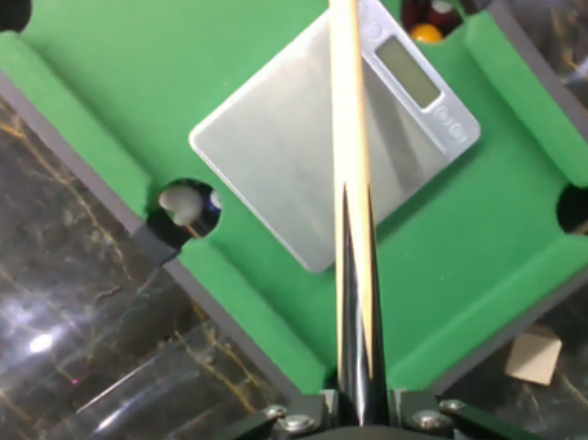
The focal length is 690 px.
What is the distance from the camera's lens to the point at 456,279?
1.296 ft

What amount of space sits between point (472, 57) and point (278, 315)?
0.180 metres

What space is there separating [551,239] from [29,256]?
1.064ft

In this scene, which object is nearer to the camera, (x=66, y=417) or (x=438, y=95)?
(x=438, y=95)

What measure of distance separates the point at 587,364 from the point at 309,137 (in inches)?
9.92

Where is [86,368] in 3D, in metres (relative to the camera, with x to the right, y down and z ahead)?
(-0.135, 0.098, 0.478)

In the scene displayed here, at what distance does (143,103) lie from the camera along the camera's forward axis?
1.272ft

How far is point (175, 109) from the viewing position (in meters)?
0.387

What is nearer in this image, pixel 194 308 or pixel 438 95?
pixel 438 95

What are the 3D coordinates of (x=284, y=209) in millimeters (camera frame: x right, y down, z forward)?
(-5, -6, 382)

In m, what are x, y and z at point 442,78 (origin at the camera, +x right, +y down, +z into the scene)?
(0.080, -0.076, 0.366)

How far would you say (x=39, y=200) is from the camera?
459 mm

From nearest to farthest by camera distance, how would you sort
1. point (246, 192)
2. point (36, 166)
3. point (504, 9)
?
point (504, 9) → point (246, 192) → point (36, 166)

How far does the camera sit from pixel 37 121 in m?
0.380

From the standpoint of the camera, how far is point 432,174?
374 millimetres

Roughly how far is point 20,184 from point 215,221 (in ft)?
0.417

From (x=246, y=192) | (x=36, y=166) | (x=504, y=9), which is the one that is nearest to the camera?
(x=504, y=9)

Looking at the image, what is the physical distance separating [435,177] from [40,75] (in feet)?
0.705

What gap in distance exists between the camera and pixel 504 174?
0.382 metres

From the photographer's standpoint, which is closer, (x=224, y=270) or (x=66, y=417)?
(x=224, y=270)

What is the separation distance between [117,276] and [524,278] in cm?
25.7

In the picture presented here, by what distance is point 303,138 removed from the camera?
373mm

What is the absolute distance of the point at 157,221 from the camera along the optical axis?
1.296 ft
